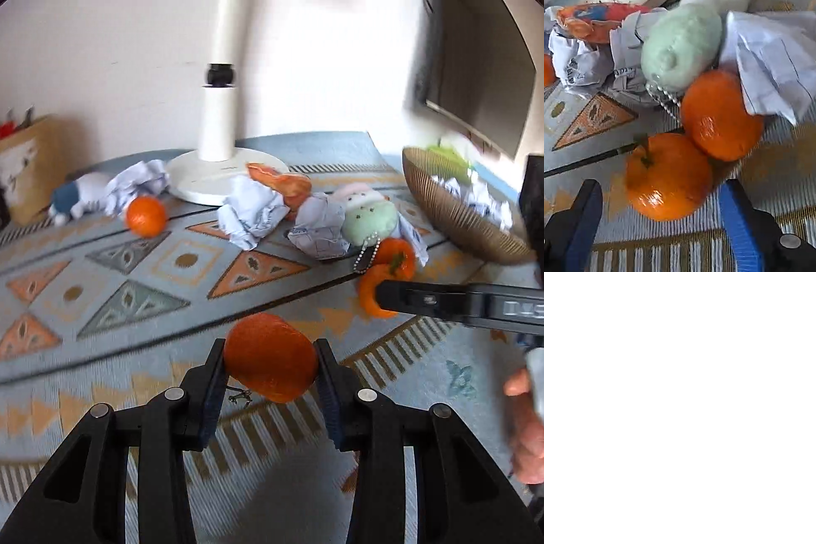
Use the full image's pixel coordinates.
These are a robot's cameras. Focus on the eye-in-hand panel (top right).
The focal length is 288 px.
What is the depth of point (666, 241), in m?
0.13
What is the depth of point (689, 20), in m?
0.12
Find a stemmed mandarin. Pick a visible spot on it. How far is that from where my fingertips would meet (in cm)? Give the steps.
Where the fingertips would meet: at (661, 192), depth ≈ 12.9 cm
Stemmed mandarin: at (668, 176), depth ≈ 11.2 cm
Forward = object depth − fingertip depth = 11.2 − 12.9 = -1.7 cm
Right of the fingertips ≈ 0.3 cm
Down from the fingertips ≈ -1.1 cm
Total distance = √(forward² + right² + down²) = √((-1.7)² + 0.3² + (-1.1)²) = 2.0 cm
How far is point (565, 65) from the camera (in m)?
0.19
